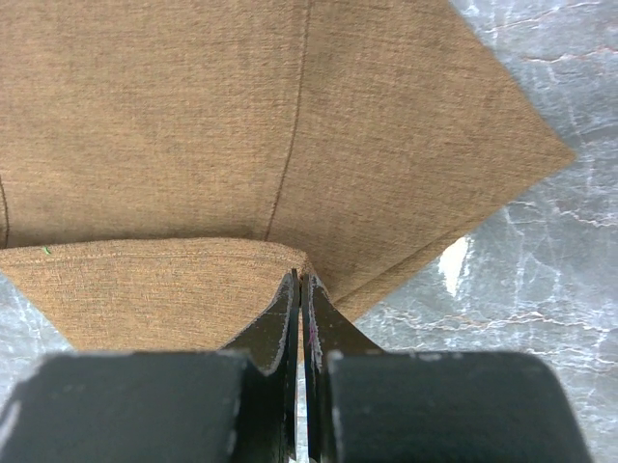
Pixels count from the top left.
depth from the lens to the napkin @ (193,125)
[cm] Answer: 20.7cm
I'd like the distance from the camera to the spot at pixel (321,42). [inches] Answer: 7.0in
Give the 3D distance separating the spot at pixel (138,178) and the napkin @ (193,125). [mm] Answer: 48mm
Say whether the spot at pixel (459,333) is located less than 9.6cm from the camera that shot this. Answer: no
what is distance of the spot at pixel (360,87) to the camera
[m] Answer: 0.175m
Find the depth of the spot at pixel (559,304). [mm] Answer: 178mm
